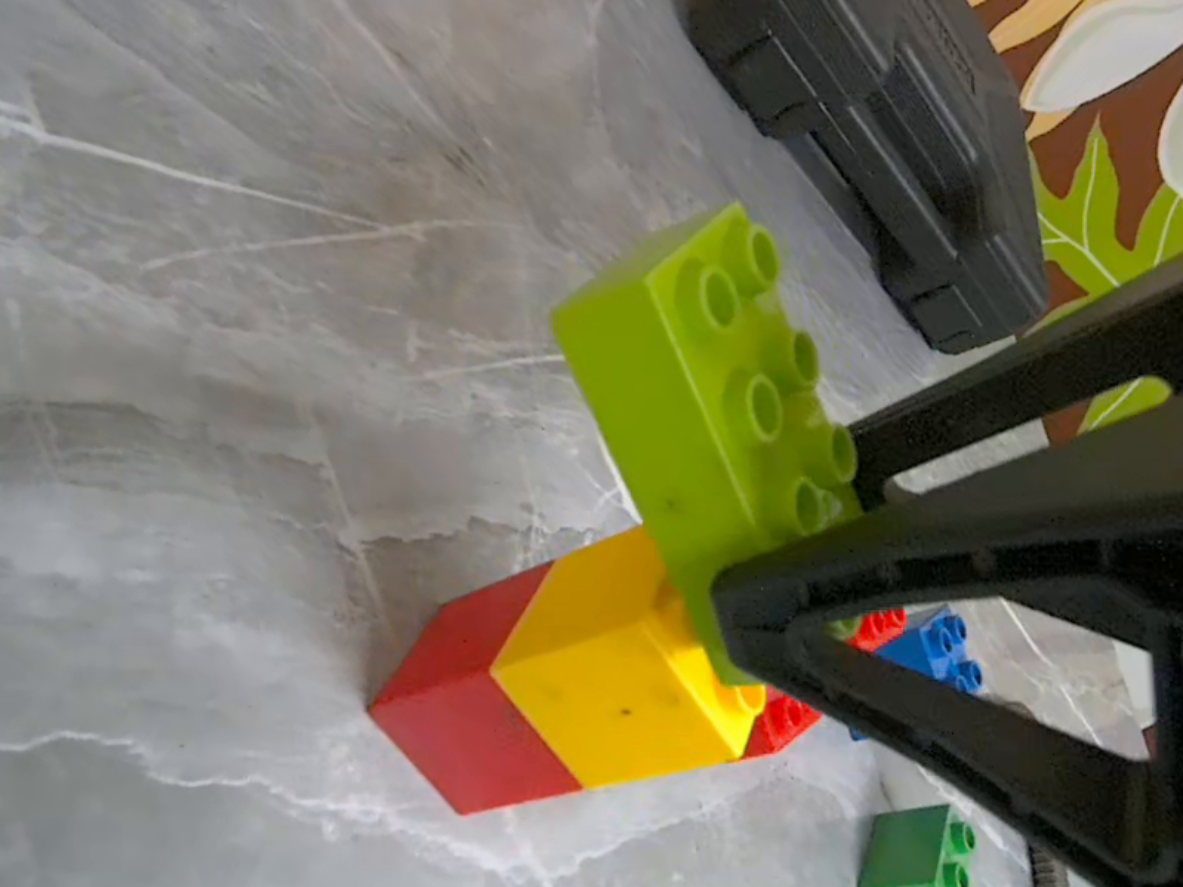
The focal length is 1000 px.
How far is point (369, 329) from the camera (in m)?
0.237
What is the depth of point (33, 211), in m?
0.182
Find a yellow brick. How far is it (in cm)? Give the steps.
Position in the image: (606, 674)
Opposite edges: (548, 576), (689, 767)
Apparent size = √((689 − 548)² + (767 − 576)²) = 237 px
Physical size ≈ 4.3 cm
Distance from the camera = focal length × physical size ÷ apparent size = 1000 × 4.3 ÷ 237 = 18.1 cm
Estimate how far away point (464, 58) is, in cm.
29.6
